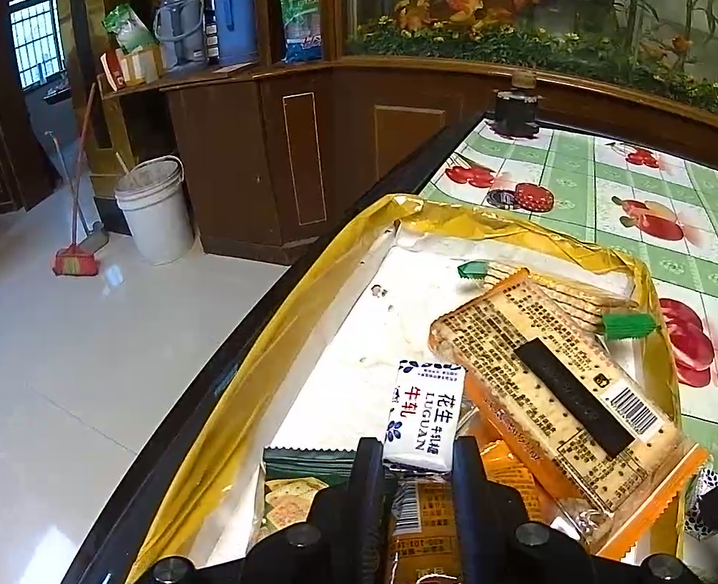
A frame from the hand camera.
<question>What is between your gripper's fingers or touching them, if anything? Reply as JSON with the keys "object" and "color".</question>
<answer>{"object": "small wrapped candy", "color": "white with blue and red print"}</answer>
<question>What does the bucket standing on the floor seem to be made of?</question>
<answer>The bucket seems to be made of plastic.</answer>
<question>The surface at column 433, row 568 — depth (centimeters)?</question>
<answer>11.6 cm.</answer>
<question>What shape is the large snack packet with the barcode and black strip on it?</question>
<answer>It is a flat rectangle.</answer>
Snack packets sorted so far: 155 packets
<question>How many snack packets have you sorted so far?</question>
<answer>155 packets</answer>
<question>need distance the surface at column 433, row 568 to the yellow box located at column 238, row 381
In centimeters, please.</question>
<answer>Around 10.9 cm.</answer>
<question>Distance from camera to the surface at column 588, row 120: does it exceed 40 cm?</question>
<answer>yes</answer>
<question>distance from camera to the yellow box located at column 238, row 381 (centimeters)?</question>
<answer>That's 18.1 cm.</answer>
